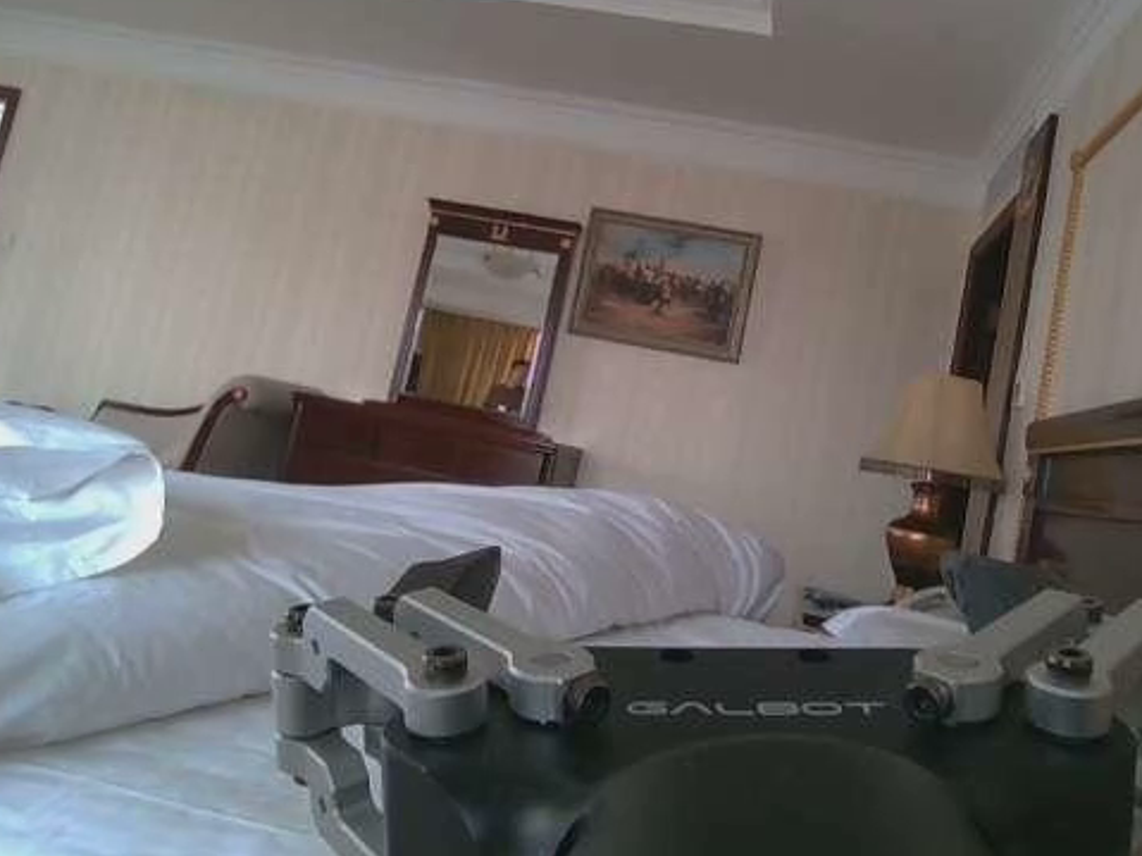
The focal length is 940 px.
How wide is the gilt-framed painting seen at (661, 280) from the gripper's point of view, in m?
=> I'd put it at 0.793 meters.
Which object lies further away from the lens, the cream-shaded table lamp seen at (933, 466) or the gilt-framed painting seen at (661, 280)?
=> My answer is the gilt-framed painting.
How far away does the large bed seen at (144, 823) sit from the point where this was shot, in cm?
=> 68.6 centimeters.
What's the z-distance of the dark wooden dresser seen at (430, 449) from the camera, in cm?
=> Maybe 382.3 centimeters.
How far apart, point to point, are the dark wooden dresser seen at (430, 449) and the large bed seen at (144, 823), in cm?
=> They're about 319.8 centimeters apart.
